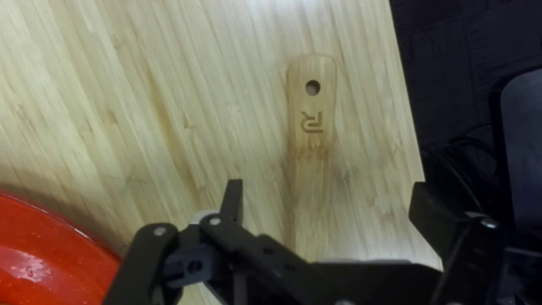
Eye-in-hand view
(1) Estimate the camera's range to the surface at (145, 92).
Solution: 17.0 cm.
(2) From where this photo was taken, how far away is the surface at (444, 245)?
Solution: 13.1 cm.
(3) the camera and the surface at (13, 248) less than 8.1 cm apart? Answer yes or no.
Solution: No.
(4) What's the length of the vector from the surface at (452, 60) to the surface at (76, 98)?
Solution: 109.3 cm.
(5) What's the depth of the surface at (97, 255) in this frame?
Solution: 17.2 cm.
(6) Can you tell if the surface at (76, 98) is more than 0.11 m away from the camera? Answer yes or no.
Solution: Yes.
